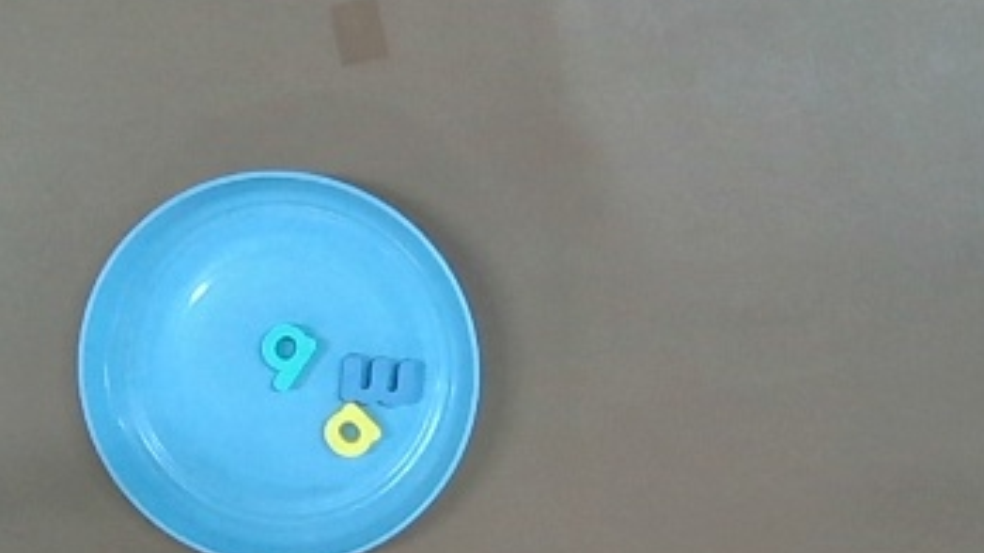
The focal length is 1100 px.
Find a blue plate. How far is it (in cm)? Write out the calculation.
Location: (272, 461)
Endpoints: (80, 369), (477, 369)
Apparent span = 477 - 80 = 397 px
Actual span: about 19.6 cm
Depth = focal length * actual span / apparent span = 1100 * 19.6 / 397 = 54.3 cm
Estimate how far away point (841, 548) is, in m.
0.575
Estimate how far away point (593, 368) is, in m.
0.562
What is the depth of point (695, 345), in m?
0.560
